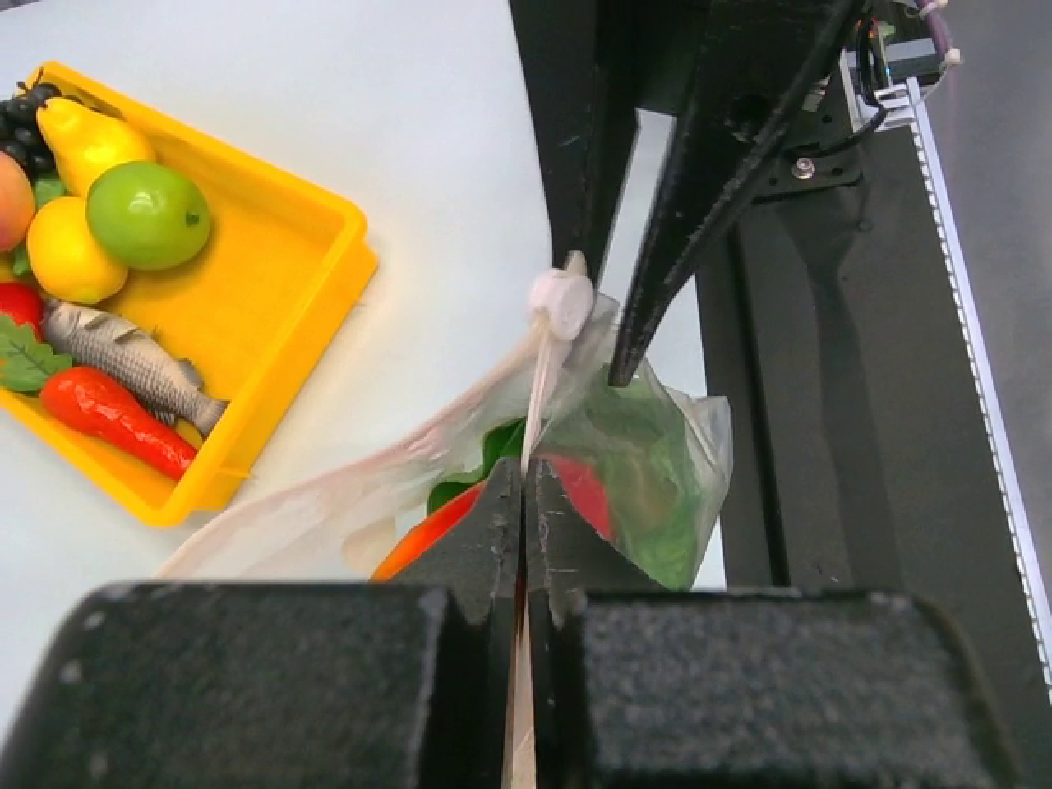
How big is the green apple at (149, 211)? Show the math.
True size ≈ 7.9 cm
Edges: (149, 161), (149, 268)
Size in the image = 268 - 161 = 107 px
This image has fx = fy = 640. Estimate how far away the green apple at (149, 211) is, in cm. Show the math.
Depth = focal length * true size / size in the image = 640 * 7.9 / 107 = 47.3 cm
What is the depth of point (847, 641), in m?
0.032
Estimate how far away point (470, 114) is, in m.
0.502
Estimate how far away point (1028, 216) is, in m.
0.381
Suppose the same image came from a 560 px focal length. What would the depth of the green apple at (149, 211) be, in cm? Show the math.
Depth = focal length * true size / size in the image = 560 * 7.9 / 107 = 41.3 cm
